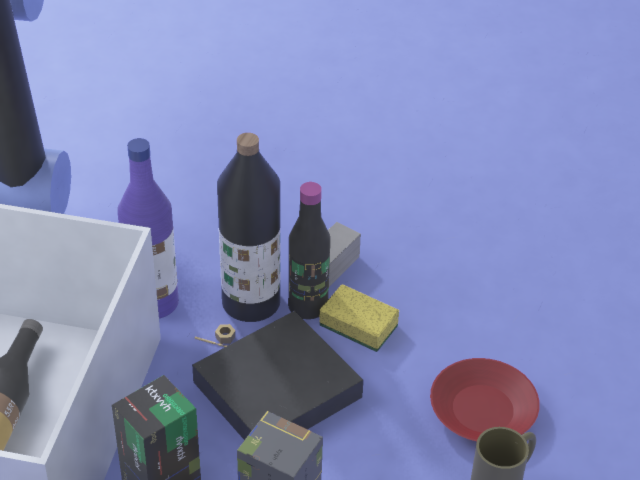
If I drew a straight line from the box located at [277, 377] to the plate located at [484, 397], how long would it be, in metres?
0.29
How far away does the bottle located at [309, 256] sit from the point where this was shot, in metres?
1.84
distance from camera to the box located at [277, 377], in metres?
1.80
